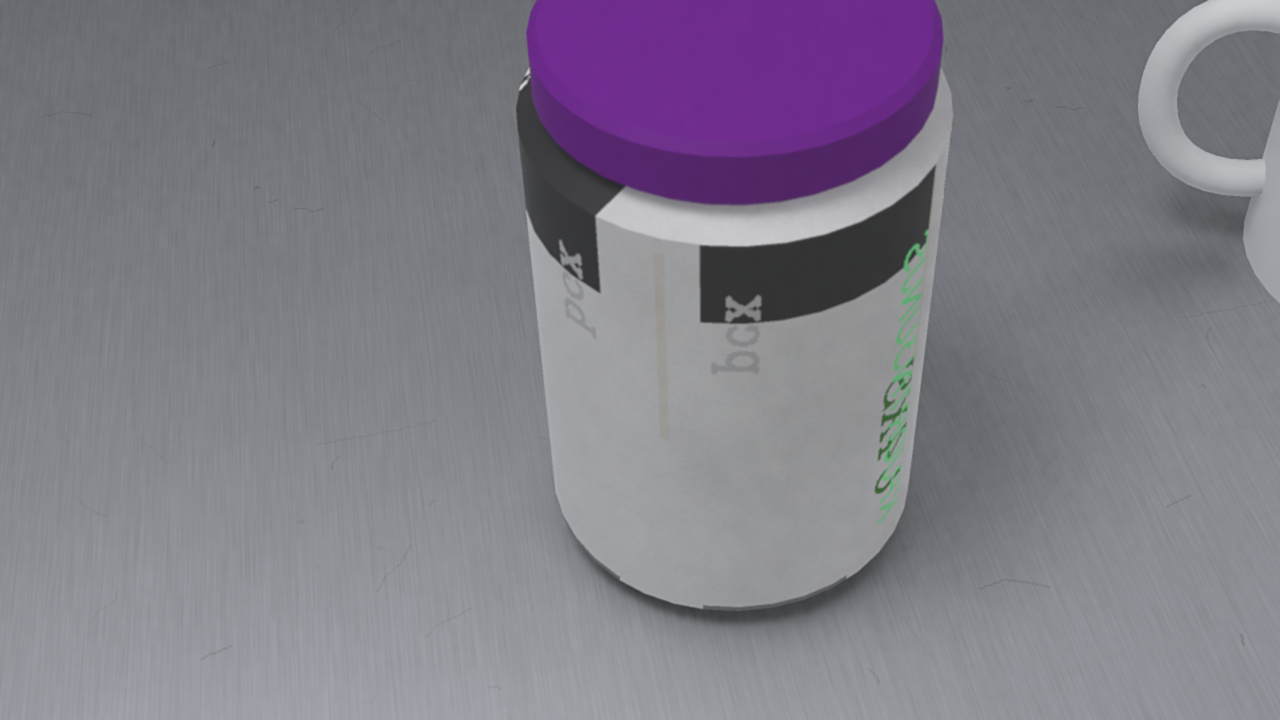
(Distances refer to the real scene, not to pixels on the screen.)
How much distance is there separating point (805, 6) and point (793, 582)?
13.2 cm

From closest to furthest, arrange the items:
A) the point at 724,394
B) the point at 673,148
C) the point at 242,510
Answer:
the point at 673,148 → the point at 724,394 → the point at 242,510

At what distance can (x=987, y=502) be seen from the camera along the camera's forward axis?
424 mm

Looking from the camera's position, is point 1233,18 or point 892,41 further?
point 1233,18

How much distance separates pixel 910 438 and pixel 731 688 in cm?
7.0

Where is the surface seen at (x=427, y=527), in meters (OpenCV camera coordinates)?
(-0.052, 0.041, 0.425)

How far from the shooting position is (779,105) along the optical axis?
12.31 inches

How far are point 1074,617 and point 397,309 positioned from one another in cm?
19.9

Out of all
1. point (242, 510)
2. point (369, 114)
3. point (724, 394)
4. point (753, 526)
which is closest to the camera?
point (724, 394)

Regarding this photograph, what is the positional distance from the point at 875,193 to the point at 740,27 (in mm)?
42

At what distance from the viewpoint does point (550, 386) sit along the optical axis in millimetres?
384

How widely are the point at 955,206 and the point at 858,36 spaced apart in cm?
18.3

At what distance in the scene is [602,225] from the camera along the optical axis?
1.064ft

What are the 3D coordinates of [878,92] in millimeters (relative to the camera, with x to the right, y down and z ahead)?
(43, -49, 314)

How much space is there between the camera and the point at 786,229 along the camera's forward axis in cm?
31.7

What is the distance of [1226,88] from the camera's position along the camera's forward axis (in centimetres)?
53.6

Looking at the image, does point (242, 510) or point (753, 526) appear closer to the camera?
point (753, 526)

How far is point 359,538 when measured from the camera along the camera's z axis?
1.387 feet

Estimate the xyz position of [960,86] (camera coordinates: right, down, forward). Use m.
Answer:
(0.100, -0.086, 0.541)

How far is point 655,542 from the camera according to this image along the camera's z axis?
15.17 inches

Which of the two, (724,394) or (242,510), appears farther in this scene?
(242,510)

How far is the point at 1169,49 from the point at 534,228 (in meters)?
0.191

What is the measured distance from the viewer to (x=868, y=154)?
31.5 cm
